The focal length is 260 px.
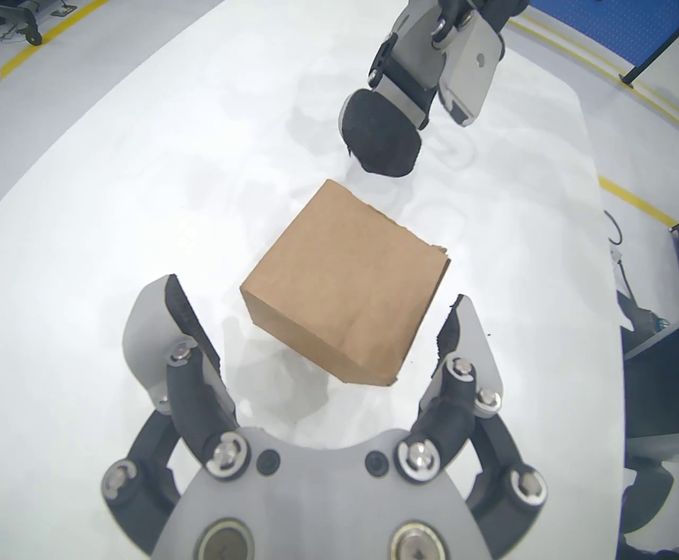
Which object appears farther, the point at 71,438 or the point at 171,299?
the point at 71,438

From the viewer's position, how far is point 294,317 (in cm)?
10.9

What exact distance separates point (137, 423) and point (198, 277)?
10.1cm

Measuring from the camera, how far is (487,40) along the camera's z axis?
3.95 inches

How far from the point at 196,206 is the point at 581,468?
0.39 m

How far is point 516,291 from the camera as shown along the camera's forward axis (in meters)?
0.24

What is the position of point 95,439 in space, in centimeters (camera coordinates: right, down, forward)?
(-13.7, 9.3, 14.0)

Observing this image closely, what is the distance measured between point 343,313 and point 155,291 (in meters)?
0.07

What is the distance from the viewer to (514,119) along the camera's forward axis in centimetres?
35.0

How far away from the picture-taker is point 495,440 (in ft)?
0.24

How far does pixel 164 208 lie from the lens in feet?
0.67

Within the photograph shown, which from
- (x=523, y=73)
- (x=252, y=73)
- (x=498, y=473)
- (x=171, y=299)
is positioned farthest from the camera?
(x=523, y=73)

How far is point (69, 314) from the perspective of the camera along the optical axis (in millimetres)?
163

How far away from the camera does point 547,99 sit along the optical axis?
0.40 metres

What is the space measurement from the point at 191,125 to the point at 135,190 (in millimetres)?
87

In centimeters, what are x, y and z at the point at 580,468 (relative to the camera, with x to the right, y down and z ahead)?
(21.4, 15.4, 19.0)

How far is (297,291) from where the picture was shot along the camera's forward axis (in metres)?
0.11

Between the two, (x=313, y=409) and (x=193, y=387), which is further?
(x=313, y=409)

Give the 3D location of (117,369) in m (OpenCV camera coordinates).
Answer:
(-0.133, 0.055, 0.157)

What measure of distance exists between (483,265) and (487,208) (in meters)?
0.07

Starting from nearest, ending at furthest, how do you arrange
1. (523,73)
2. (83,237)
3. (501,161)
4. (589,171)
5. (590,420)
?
(83,237)
(590,420)
(501,161)
(589,171)
(523,73)

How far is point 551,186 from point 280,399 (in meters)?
0.41
